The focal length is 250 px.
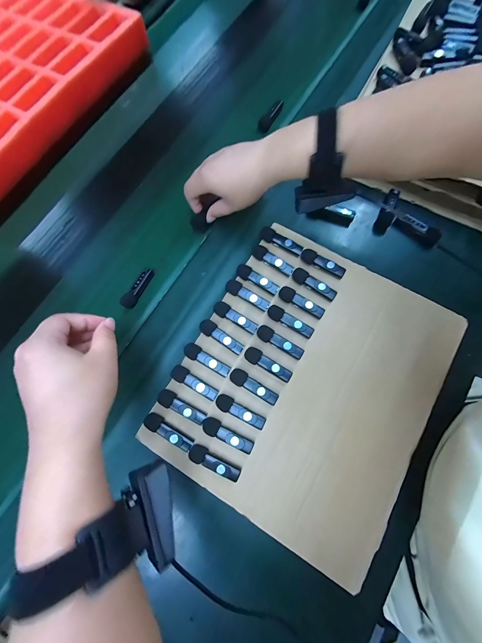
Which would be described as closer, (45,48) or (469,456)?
(469,456)

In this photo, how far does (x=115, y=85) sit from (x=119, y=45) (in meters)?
0.061

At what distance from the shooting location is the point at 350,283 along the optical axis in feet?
1.174

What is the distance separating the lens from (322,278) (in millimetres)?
363

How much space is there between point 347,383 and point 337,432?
6.7 centimetres

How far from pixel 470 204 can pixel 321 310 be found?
0.267m

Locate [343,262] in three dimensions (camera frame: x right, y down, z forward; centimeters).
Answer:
(14.7, -8.4, 36.3)

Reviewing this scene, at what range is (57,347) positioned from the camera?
19.6 centimetres

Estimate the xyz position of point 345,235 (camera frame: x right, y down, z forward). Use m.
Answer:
(0.162, -0.134, 0.395)

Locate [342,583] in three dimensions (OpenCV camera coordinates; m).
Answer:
(0.108, 0.279, 0.271)

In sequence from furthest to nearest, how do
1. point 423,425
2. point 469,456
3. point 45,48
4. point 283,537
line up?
point 45,48, point 423,425, point 283,537, point 469,456

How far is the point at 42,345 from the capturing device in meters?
0.192

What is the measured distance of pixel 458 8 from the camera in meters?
0.396

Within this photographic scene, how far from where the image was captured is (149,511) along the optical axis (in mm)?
198

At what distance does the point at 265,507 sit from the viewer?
290 mm

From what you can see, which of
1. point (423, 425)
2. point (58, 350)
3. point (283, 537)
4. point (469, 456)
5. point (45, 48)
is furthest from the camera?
point (45, 48)

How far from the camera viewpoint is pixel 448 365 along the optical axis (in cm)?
32.5

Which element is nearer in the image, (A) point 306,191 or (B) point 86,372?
(B) point 86,372

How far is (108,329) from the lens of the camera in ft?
0.794

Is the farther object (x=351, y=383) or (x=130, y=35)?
(x=130, y=35)

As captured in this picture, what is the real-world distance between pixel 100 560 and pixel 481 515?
271mm

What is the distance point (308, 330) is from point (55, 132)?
1.839ft

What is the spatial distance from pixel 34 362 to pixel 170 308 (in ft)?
0.653
